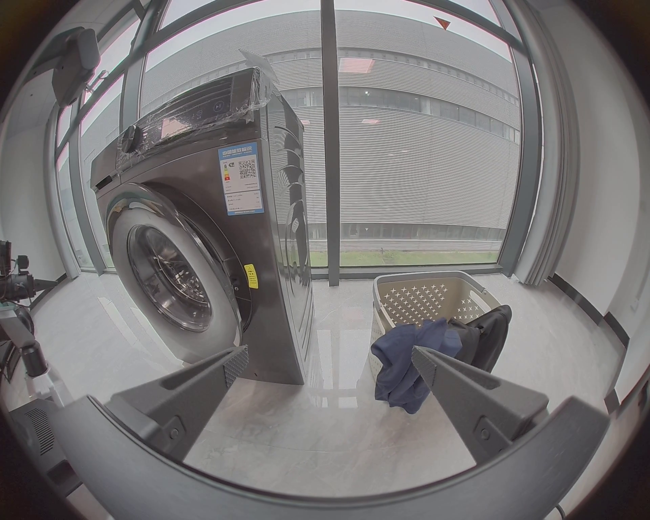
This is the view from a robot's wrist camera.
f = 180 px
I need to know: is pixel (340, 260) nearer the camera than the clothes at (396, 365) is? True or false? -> false
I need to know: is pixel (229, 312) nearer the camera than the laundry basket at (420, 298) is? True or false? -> true
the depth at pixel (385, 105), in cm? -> around 74 cm
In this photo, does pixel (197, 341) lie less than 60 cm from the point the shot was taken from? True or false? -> true
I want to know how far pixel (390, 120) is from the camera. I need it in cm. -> around 78 cm
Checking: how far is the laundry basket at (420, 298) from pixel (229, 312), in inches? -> around 24 in
